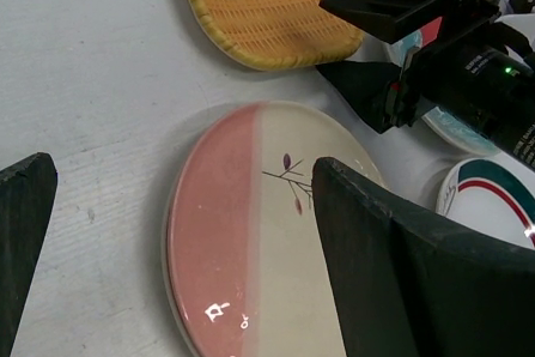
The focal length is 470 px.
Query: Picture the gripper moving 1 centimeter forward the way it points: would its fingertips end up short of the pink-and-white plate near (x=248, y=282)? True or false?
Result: True
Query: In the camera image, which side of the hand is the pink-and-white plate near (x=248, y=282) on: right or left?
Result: Right
